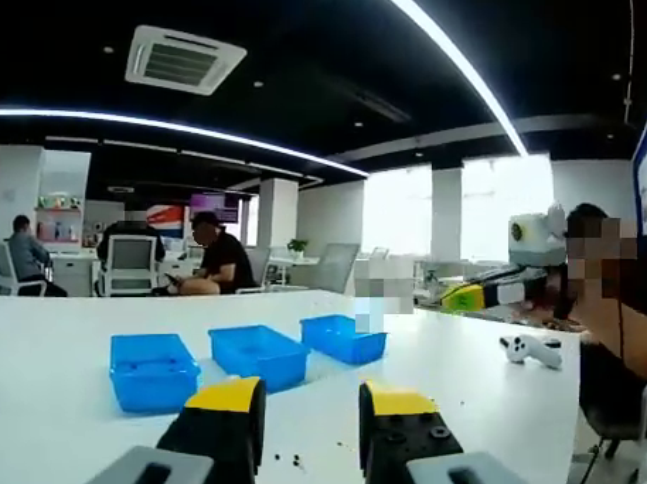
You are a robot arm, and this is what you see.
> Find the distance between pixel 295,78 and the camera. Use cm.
I'd say 276.7 cm.
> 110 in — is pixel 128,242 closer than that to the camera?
Yes.
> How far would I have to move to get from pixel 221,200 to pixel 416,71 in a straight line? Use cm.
That's roughly 257.0 cm.
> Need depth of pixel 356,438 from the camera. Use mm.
Approximately 293 mm.
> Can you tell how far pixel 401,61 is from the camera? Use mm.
It's roughly 2430 mm from the lens.
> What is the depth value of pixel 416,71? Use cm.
Close to 257.7 cm.
